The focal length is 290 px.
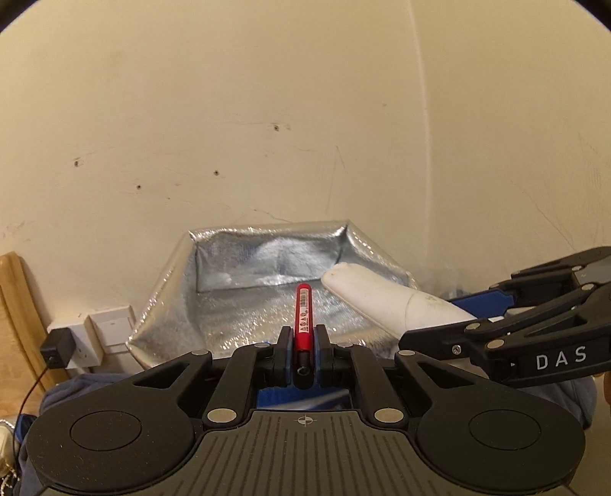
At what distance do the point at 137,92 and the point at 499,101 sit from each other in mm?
587

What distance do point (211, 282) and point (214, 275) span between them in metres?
0.016

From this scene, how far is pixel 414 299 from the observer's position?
0.162m

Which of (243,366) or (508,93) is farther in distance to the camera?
(508,93)

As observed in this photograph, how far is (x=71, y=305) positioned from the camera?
370mm

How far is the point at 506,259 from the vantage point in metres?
0.416

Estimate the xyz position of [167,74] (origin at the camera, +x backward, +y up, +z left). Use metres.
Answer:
(-0.325, 0.284, 0.207)

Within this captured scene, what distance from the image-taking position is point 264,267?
1.480 ft

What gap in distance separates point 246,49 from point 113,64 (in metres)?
0.215

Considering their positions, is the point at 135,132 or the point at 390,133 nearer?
the point at 135,132

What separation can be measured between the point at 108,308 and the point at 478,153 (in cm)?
71.5

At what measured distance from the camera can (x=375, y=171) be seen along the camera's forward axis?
0.511 m

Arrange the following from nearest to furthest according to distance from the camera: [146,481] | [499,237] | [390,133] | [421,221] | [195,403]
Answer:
[146,481] → [195,403] → [499,237] → [390,133] → [421,221]

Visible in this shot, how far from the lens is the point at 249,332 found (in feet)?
1.381

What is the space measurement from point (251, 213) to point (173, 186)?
133mm

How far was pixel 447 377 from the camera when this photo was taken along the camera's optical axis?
0.248 feet

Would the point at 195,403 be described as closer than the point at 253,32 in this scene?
Yes

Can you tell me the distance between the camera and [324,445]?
48 millimetres

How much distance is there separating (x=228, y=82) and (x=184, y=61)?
0.082m

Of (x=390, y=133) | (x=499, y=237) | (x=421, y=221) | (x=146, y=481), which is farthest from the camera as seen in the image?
(x=421, y=221)

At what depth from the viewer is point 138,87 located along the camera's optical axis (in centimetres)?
31.4

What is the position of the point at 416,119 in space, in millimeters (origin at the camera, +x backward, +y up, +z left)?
(-506, 297, -232)

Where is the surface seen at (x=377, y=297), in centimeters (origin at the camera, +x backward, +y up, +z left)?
(-17.5, -2.2, -4.6)
